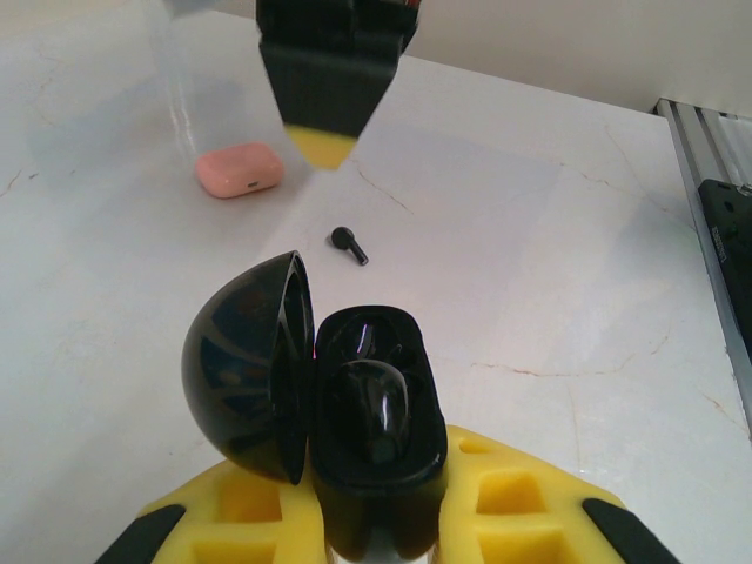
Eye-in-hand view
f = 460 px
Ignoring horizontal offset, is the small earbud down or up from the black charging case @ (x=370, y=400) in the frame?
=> up
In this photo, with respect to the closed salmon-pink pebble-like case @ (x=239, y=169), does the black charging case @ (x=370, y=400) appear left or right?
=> right
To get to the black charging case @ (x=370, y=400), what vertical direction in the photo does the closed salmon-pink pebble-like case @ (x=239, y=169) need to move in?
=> down
